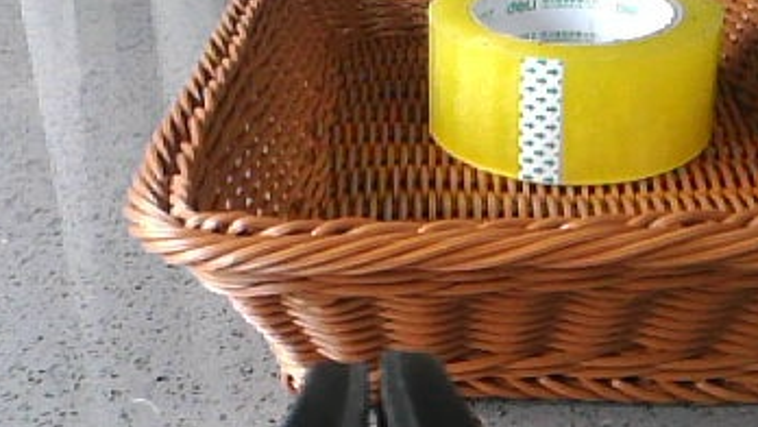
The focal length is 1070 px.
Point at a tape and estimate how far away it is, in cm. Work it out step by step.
Position in the image: (571, 77)
Edges: (430, 76), (715, 76)
Size in pixels = 715 - 430 = 285 px
True size ≈ 10.7 cm
Distance = focal length × true size / size in pixels = 1070 × 10.7 / 285 = 40.2 cm
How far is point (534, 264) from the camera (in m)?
0.246
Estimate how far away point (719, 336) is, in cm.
27.9
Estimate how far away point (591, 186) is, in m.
0.396
